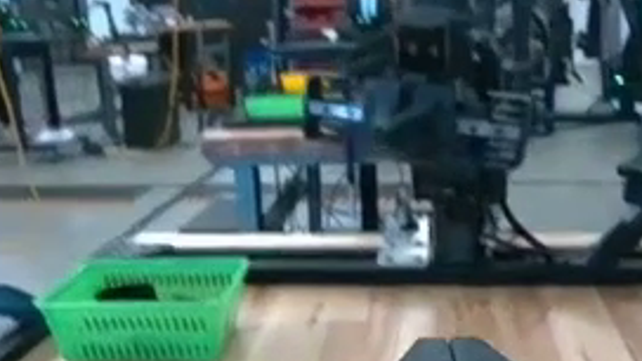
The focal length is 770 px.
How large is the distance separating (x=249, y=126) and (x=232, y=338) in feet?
4.339

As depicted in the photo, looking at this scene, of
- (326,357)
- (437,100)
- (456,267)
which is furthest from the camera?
(456,267)

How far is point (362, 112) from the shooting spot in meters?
0.613

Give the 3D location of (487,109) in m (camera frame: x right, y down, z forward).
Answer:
(0.129, -0.054, 0.589)

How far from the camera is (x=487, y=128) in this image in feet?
1.920

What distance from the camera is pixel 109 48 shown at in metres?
5.124

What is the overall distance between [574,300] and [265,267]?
1.029 feet

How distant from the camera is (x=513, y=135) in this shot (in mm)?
579

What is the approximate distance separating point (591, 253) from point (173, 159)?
479.0 centimetres

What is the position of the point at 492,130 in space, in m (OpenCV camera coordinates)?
(0.132, -0.038, 0.585)

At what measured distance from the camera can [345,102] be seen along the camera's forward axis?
62.6cm

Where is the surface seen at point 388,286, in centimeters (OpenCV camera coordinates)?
(6.9, 10.9, 77.3)

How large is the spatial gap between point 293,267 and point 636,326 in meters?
0.341

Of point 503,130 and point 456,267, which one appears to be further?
point 456,267

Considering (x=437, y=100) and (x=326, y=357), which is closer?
(x=437, y=100)

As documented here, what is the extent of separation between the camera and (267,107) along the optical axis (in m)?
2.138

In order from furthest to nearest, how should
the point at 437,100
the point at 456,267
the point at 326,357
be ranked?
the point at 456,267
the point at 326,357
the point at 437,100

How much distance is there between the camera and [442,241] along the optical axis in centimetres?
77.8

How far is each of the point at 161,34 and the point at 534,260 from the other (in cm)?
461.3

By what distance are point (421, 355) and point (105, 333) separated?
1.827 ft

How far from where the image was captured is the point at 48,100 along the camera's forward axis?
5171 mm

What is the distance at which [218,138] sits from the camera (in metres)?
1.876
